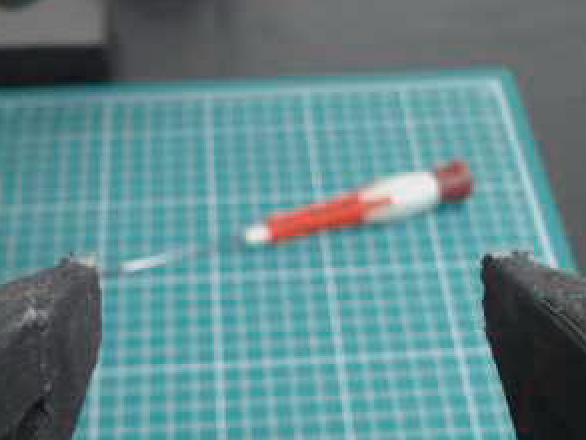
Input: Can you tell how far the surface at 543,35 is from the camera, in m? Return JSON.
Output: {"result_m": 0.697}
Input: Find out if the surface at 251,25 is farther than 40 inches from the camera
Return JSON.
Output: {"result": false}
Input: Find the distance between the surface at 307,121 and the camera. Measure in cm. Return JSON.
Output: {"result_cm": 63.7}
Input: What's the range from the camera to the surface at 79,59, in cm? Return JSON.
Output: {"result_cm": 65.2}
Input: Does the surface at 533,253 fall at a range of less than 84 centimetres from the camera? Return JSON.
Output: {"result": true}
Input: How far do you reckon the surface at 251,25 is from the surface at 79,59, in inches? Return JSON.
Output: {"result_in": 4.0}
